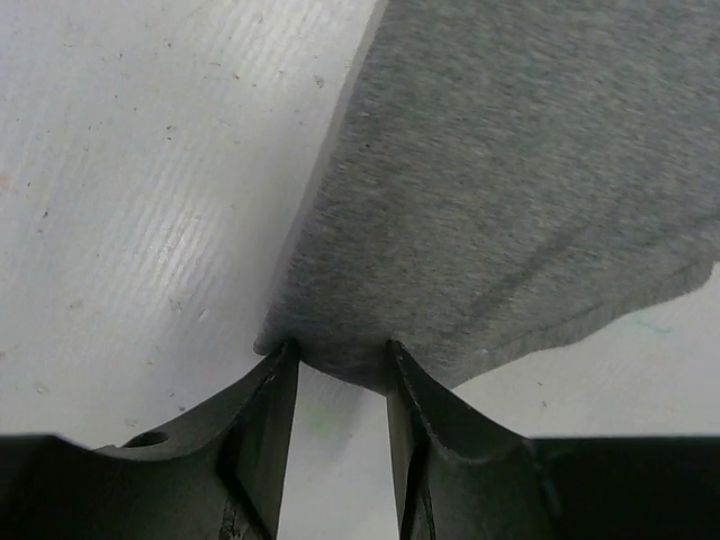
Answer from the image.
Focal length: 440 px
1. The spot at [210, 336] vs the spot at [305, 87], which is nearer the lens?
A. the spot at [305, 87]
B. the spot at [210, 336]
A
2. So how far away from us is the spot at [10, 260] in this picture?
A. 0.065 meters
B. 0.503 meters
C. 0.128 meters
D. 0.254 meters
C
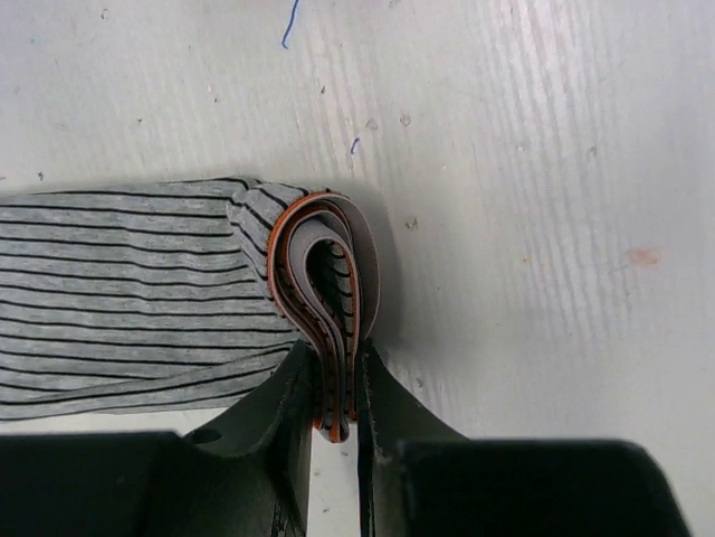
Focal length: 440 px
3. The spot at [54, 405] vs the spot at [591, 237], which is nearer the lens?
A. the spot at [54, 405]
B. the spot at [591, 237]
B
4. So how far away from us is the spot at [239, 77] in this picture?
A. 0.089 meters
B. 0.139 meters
B
